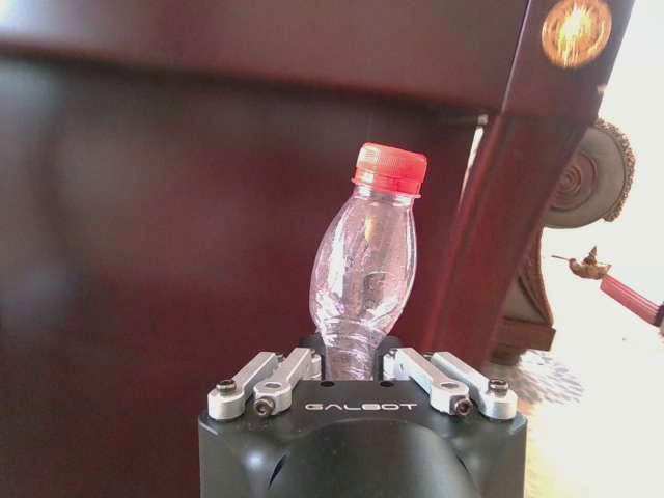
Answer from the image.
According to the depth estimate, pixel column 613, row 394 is 118.7 cm from the camera.
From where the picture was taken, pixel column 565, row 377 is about 124.0 cm away.
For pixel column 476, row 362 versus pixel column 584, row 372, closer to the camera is pixel column 476, row 362.
